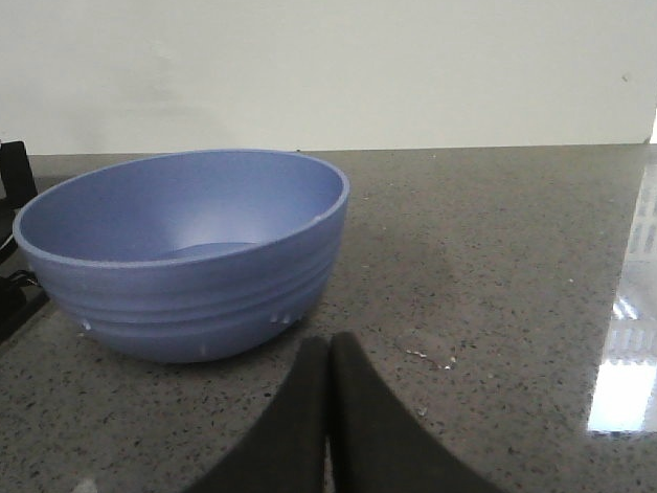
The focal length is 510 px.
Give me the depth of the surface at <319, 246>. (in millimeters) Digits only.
207
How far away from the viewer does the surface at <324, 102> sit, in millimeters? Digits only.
544
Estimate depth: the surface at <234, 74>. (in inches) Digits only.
21.2
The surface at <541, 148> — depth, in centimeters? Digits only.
53.9
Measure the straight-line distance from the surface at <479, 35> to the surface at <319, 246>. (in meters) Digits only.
0.397
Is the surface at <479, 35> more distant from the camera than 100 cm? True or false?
False.
